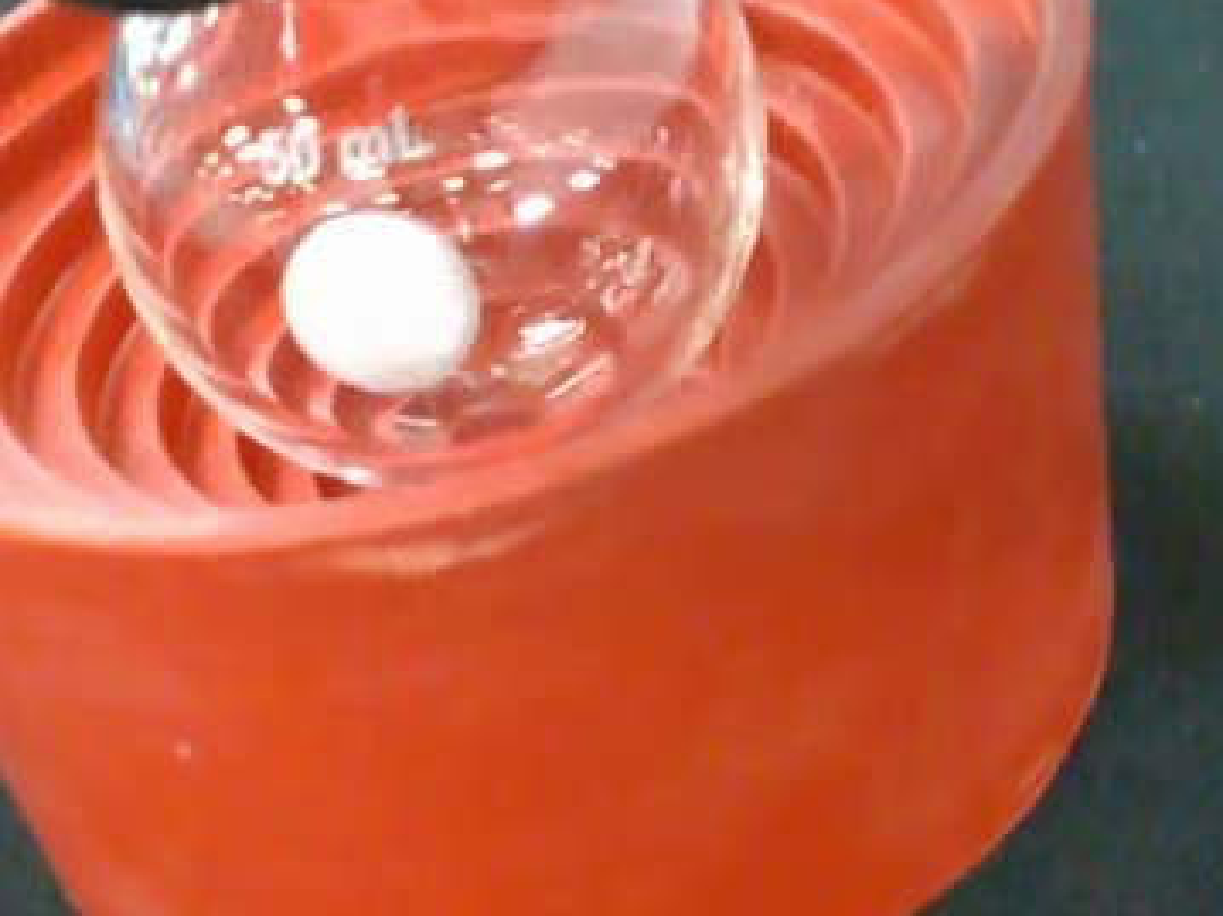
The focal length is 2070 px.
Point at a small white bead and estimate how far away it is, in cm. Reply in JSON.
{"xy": [373, 301], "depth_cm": 13.8}
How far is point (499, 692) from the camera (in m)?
0.124
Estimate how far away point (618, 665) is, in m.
0.124
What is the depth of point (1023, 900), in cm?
14.7
